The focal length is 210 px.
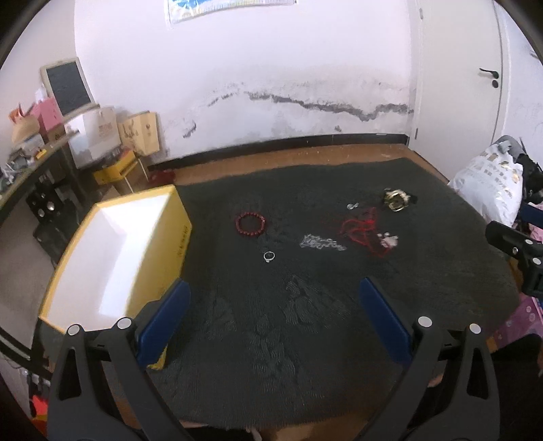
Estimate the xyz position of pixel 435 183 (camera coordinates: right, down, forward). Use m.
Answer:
(0.482, -0.106, 0.468)

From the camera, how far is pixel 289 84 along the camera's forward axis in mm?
1318

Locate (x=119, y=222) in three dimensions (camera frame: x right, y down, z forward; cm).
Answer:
(-37.5, 0.8, 41.1)

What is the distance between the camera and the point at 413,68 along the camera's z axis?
112.8 cm

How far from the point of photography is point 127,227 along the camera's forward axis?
42.3cm

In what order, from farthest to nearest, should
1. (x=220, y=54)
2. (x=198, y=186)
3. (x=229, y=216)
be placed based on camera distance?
(x=220, y=54) > (x=198, y=186) > (x=229, y=216)

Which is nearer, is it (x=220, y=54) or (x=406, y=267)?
(x=406, y=267)

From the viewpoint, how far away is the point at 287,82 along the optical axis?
4.291 feet

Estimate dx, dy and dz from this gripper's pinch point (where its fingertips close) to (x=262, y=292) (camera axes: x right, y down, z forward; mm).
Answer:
(-16, 77, 175)

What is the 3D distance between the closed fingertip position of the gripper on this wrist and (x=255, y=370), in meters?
0.181

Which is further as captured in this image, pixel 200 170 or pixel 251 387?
pixel 200 170

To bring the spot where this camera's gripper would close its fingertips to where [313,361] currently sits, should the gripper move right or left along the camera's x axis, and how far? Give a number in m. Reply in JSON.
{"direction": "right", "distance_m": 0.052}

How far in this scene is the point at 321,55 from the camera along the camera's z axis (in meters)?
1.161

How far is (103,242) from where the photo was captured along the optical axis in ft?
1.231

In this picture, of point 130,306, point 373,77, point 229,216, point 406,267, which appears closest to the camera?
point 130,306

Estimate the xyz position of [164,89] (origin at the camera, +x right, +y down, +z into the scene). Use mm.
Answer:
(-818, -989, 1195)

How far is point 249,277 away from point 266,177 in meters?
0.303

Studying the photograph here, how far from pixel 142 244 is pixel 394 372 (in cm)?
52.5

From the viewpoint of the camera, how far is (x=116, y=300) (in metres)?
0.296

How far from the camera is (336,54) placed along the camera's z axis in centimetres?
114.5

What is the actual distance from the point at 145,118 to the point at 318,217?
5.019 ft

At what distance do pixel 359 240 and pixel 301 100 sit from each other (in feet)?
4.666

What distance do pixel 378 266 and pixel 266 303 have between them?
19.3 cm

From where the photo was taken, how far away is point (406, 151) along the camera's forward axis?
157.1cm

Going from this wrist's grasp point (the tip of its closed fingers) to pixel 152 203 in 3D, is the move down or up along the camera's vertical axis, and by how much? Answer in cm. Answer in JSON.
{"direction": "up", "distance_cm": 6.8}

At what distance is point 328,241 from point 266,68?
4.667ft

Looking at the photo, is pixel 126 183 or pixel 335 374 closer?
pixel 335 374
